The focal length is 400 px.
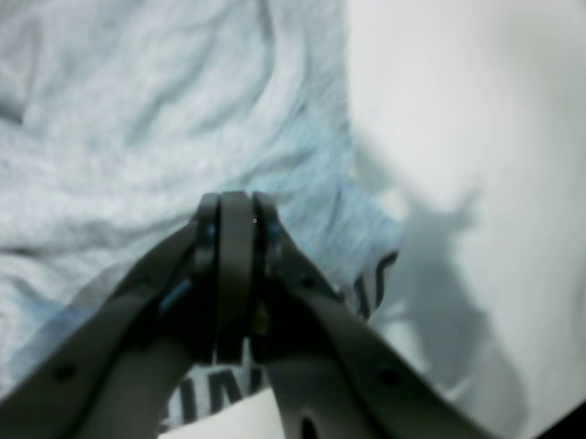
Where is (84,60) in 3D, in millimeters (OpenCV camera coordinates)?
(-96, -74, 178)

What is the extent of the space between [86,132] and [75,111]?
1.0 centimetres

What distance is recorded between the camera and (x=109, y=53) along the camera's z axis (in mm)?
184

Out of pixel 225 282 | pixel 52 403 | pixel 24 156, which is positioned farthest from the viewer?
pixel 24 156

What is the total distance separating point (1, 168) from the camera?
0.512ft

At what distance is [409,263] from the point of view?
12.02 inches

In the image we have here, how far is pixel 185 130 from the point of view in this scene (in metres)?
0.204

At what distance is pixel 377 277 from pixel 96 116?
19.0cm

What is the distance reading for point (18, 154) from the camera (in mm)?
159

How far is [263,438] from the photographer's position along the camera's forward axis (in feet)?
0.752

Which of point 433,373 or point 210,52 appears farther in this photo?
point 433,373

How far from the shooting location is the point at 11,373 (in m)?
0.157

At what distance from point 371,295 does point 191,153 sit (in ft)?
0.473

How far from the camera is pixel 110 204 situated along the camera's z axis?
0.589ft

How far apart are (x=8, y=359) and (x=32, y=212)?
6.6 cm

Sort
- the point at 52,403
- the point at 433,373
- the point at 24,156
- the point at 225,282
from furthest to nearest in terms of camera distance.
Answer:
1. the point at 433,373
2. the point at 24,156
3. the point at 225,282
4. the point at 52,403

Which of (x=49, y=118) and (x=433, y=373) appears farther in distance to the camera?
(x=433, y=373)

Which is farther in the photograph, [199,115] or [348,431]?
[199,115]

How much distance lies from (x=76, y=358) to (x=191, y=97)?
17.1 cm

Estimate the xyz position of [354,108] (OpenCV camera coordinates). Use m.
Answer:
(0.040, -0.075, 0.285)

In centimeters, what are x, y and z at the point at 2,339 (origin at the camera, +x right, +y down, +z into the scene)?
(-12.7, 5.2, 15.7)

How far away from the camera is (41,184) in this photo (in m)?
0.164
